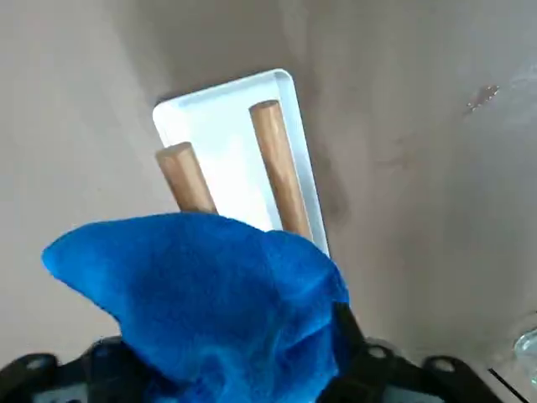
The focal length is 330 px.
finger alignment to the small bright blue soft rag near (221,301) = Left 1.0 cm and up 1.8 cm.
